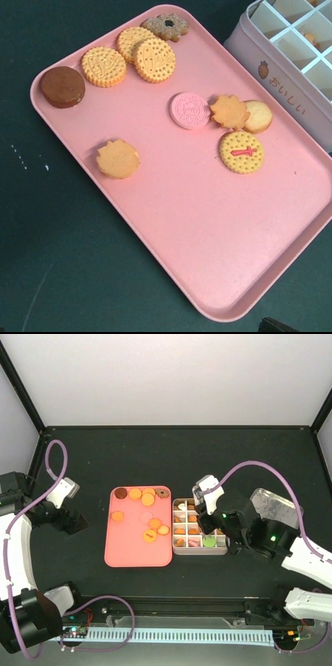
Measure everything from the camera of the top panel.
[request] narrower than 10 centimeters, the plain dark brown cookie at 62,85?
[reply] Yes.
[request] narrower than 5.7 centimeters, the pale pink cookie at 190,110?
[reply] Yes.
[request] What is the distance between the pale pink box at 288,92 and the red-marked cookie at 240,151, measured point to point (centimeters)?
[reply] 8.5 centimeters.
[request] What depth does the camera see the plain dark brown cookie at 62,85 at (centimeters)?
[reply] 30.4 centimeters.
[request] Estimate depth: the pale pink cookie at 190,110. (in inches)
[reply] 12.9 inches.
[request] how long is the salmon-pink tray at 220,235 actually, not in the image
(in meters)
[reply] 0.307 meters.
